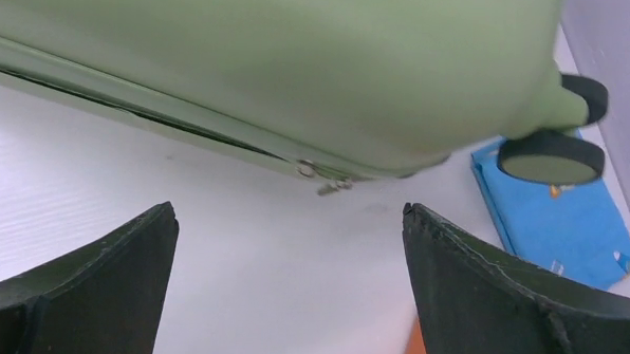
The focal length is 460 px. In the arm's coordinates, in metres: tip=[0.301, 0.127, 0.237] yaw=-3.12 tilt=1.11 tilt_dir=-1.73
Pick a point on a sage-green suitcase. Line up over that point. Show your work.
Sage-green suitcase: at (323, 35)
Spot straight below the gripper: (195, 234)
Gap right in the picture ≈ 0.019 m
Gap up in the picture ≈ 0.071 m
Picture right, in the arm's axes = (cos(yaw), sin(yaw)) = (cos(-3.12), sin(-3.12)) = (-1.000, -0.022)
Picture up, in the arm's axes = (-sin(yaw), cos(yaw)) = (0.022, -1.000)
Move = gap right · picture right + gap up · picture up = 0.019 · (-1.000, -0.022) + 0.071 · (0.022, -1.000) = (-0.017, -0.071) m
Goal = tip + move = (0.301, 0.127) + (-0.017, -0.071) = (0.284, 0.056) m
Length of the move = √((-0.017)² + (-0.071)²) = 0.073 m
Lined up before the move (within 0.02 m)? 0.073 ≥ 0.02, so no
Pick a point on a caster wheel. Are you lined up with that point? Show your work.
Caster wheel: at (551, 159)
Spot straight below the gripper: (195, 234)
Gap right in the picture ≈ 0.160 m
Gap up in the picture ≈ 0.035 m
Picture right, in the arm's axes = (cos(yaw), sin(yaw)) = (cos(-3.12), sin(-3.12)) = (-1.000, -0.022)
Picture up, in the arm's axes = (-sin(yaw), cos(yaw)) = (0.022, -1.000)
Move = gap right · picture right + gap up · picture up = 0.160 · (-1.000, -0.022) + 0.035 · (0.022, -1.000) = (-0.159, -0.039) m
Goal = tip + move = (0.301, 0.127) + (-0.159, -0.039) = (0.142, 0.088) m
Length of the move = √((-0.159)² + (-0.039)²) = 0.164 m
Lined up (within 0.02 m)? 0.164 ≥ 0.02, so no
